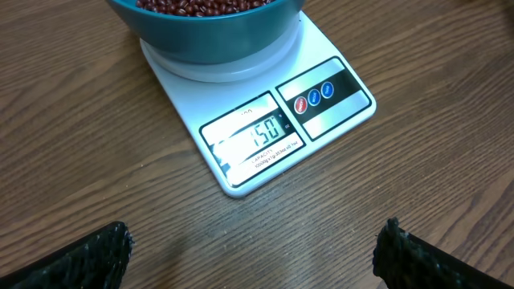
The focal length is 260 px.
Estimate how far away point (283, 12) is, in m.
0.16
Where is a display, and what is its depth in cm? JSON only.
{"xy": [256, 132], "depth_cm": 20.8}
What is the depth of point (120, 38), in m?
0.26
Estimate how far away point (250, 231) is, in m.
0.20
